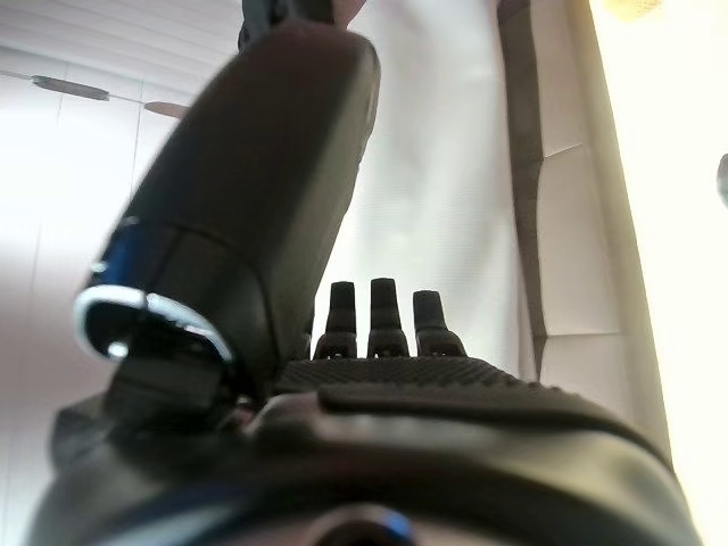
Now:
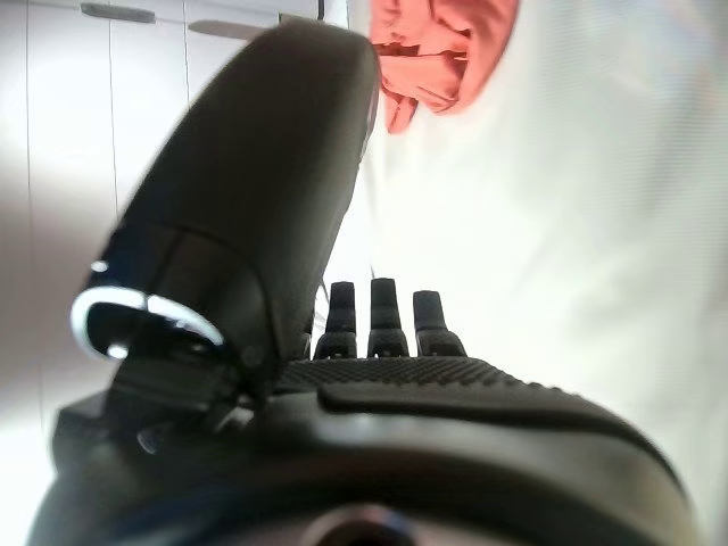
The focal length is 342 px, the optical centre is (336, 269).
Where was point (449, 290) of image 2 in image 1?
hidden
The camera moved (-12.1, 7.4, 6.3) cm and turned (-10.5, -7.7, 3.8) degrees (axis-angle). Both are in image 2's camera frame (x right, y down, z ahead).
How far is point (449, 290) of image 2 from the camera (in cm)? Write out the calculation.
Same point in image 1: hidden, so can't triangulate
Depth ≈ 51.3 cm
